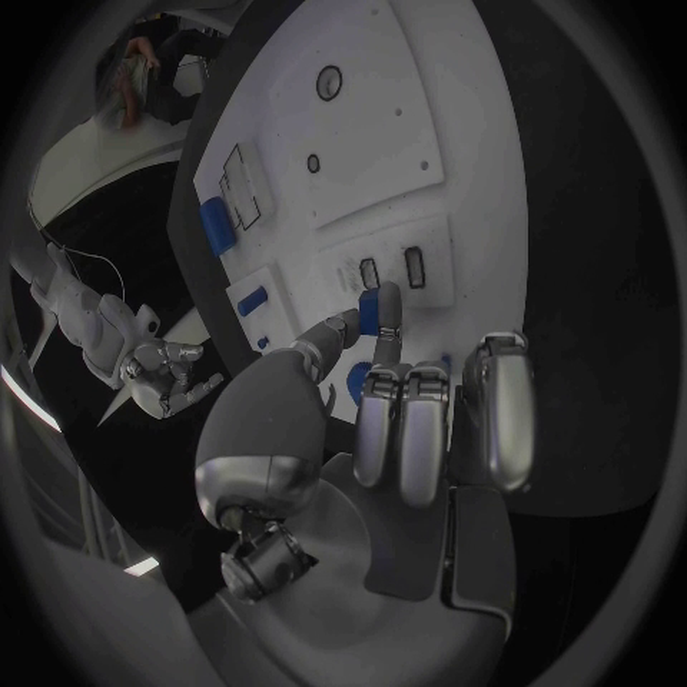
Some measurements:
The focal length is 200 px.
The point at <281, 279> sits 214 millimetres from the camera.
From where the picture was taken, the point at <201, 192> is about 224 millimetres away.
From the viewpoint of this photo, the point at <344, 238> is 149 millimetres away.
